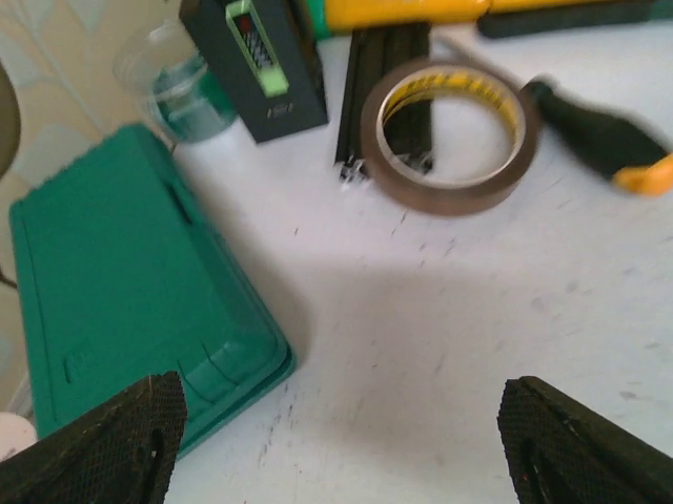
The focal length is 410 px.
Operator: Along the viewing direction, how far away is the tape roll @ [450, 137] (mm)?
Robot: 259mm
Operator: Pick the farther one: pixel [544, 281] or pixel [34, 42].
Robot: pixel [34, 42]
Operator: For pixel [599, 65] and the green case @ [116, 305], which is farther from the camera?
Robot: pixel [599, 65]
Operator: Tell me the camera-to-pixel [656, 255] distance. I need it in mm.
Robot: 191mm
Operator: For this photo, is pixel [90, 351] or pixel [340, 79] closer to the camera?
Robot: pixel [90, 351]
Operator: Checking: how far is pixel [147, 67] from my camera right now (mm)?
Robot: 320mm
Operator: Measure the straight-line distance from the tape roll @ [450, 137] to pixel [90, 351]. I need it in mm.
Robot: 235mm
